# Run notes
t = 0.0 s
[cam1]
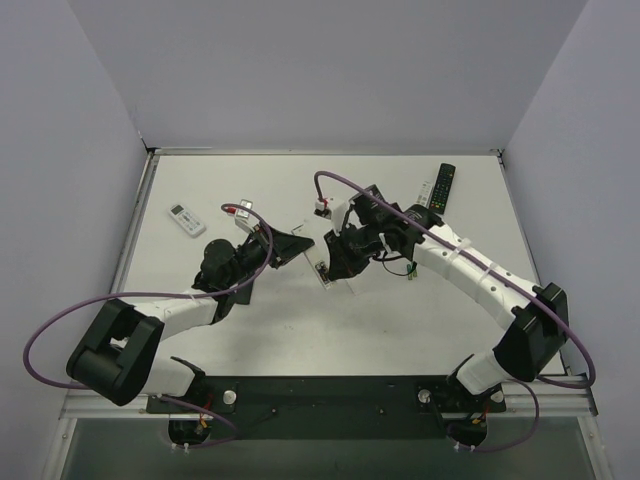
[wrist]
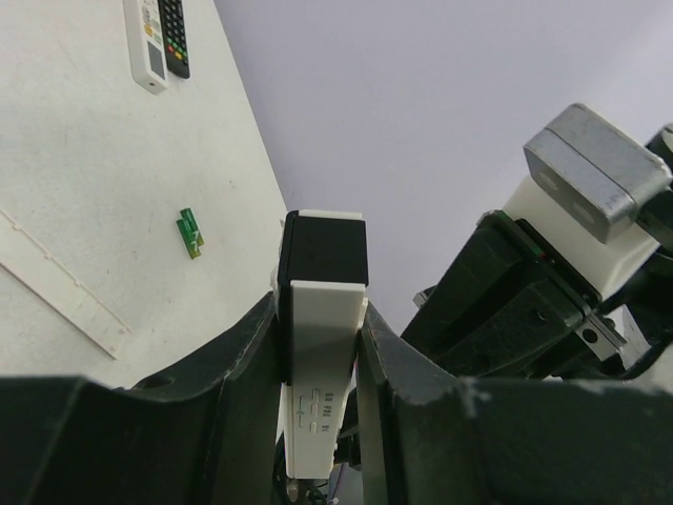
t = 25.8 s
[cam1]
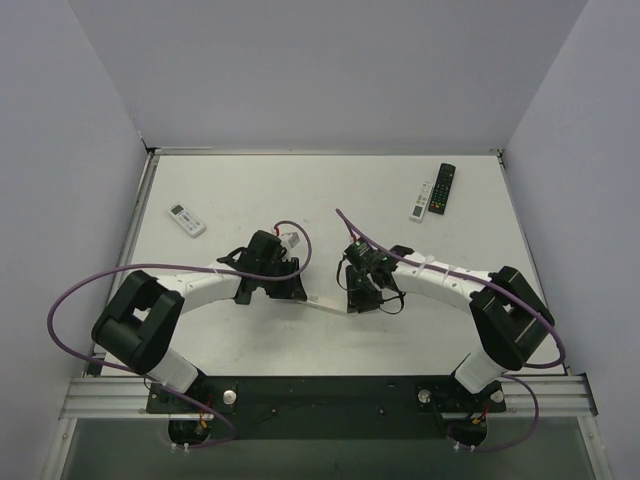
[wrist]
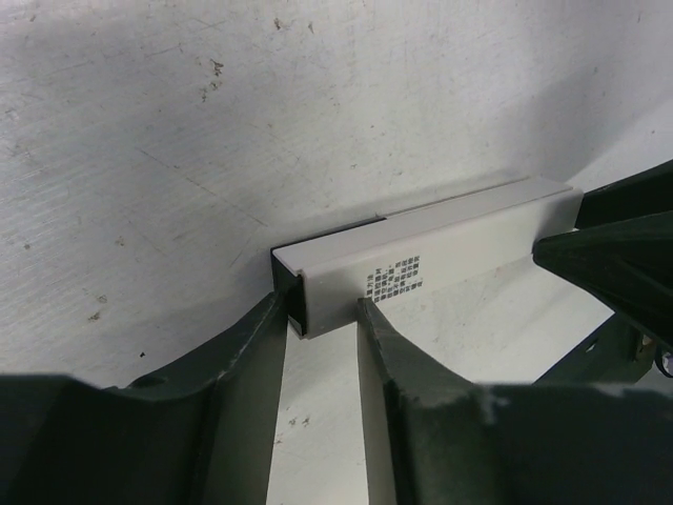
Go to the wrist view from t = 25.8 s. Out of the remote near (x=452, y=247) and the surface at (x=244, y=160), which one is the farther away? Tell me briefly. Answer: Looks like the remote near (x=452, y=247).
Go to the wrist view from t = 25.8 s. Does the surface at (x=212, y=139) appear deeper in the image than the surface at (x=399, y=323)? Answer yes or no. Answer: no
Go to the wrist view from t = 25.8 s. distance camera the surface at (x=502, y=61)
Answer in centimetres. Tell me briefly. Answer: Depth: 17.7 cm.
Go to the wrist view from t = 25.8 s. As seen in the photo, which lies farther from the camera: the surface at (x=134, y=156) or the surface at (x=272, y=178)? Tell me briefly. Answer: It's the surface at (x=272, y=178).
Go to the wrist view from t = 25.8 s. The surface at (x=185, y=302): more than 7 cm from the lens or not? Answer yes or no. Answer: yes
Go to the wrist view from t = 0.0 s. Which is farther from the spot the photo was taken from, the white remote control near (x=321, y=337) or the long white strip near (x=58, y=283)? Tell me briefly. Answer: My answer is the long white strip.
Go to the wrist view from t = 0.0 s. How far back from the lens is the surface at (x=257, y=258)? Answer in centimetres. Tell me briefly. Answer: That's 59.1 cm.
